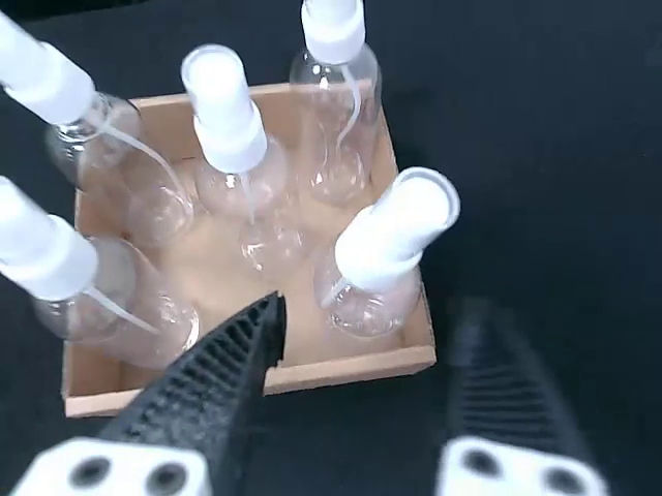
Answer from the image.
The spot at pixel x=583, y=287 has a depth from the camera of 25.5 cm.
In this image, the depth of the spot at pixel x=298, y=21 is roughly 32.0 cm.
Straight-line distance, the spot at pixel x=271, y=191 to the spot at pixel x=20, y=131: 23.3 cm.
Seen from the camera, the spot at pixel x=26, y=174 lies at a depth of 30.1 cm.
Given the spot at pixel x=595, y=284 and the spot at pixel x=20, y=131, the farther one from the lens is the spot at pixel x=20, y=131.
A straight line from the spot at pixel x=298, y=21 to the spot at pixel x=144, y=96 would be 11.5 cm long.
